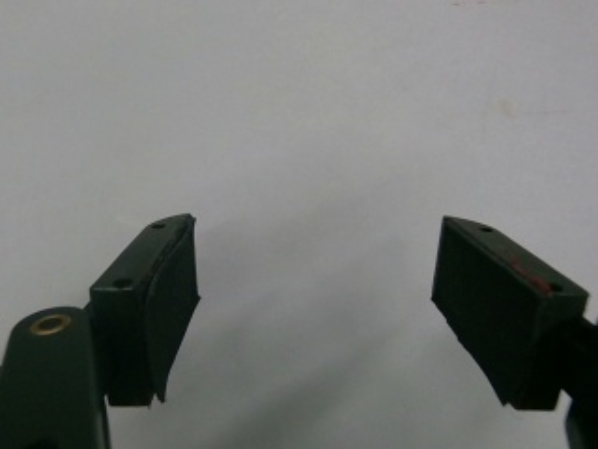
**Question:** how far is the spot at (428, 231) from the spot at (45, 32) in real life
No need to be exact.
**Answer:** They're about 18 centimetres apart.

**Question:** depth from camera for the spot at (469, 105)
No need to be exact.
**Answer:** 18 centimetres, roughly.

**Question:** Work out which of the spot at (565, 343) and the spot at (247, 418) is closer to the camera.
**Answer:** Closer: the spot at (565, 343)

**Question:** Distance of the spot at (109, 249) from the lens? No need to be exact.
**Answer:** Maybe 13 centimetres.

**Question:** Find the depth of the spot at (169, 227). No need to be exact.
**Answer:** Maybe 9 centimetres.

**Question:** Please report the distance between the lens and the spot at (428, 231). No need to be exact.
**Answer:** Somewhere near 15 centimetres.

**Question:** What's the depth to the spot at (45, 32)? No need to be exact.
**Answer:** 17 centimetres.

**Question:** Distance between the spot at (469, 105) and the spot at (247, 418) please
No need to be exact.
**Answer:** Looks like 15 centimetres.

